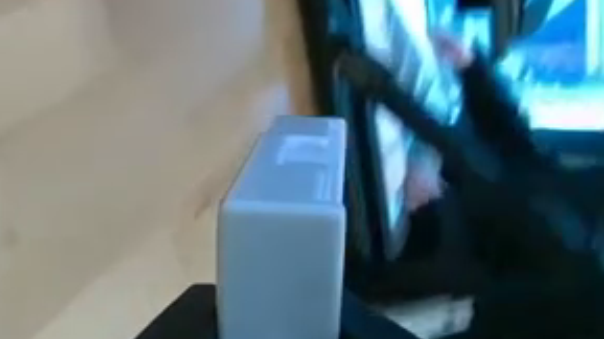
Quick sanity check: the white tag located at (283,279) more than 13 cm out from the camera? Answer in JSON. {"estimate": false}
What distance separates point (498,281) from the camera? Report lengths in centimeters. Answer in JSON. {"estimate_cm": 58.8}
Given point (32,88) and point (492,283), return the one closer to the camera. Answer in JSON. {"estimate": "point (32,88)"}
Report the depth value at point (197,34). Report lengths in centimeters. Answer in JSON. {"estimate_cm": 41.3}
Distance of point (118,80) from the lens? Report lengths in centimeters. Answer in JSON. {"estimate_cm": 35.1}
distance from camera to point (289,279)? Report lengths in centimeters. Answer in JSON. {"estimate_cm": 8.7}
